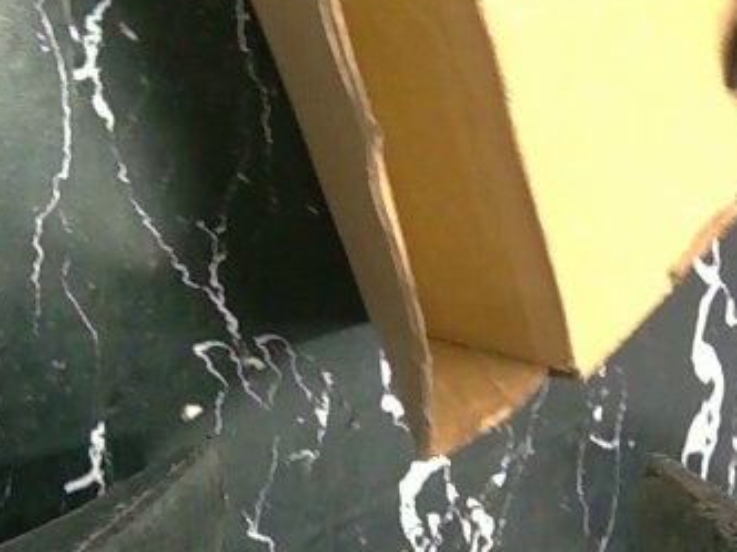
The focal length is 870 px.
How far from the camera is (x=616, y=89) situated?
0.142 m

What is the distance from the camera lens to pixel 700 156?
164mm

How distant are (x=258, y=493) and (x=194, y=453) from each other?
35 mm

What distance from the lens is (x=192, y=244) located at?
155 mm

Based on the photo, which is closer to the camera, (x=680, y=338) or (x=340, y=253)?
(x=340, y=253)

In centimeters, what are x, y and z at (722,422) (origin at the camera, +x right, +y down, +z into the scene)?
(13.1, 5.4, 30.9)

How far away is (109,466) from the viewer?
5.96 inches

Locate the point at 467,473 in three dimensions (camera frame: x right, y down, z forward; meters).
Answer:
(0.025, 0.050, 0.216)

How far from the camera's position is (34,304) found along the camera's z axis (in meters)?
0.139

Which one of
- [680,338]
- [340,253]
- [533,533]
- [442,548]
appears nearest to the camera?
[340,253]

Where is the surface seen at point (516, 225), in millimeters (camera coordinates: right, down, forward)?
(24, -8, 138)

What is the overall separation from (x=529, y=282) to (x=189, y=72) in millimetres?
66

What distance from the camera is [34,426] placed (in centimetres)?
14.2

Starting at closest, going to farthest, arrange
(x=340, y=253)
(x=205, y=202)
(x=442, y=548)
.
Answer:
(x=205, y=202), (x=340, y=253), (x=442, y=548)

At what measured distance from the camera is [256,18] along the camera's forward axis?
15.6 cm

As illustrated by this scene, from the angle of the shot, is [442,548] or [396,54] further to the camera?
[442,548]

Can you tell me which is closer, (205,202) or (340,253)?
(205,202)

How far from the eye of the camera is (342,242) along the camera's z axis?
17.2 centimetres

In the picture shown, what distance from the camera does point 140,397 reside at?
15.3cm

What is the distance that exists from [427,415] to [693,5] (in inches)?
3.38

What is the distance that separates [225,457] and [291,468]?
0.66 inches

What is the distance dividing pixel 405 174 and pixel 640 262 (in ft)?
0.151

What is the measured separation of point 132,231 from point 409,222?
0.154 ft
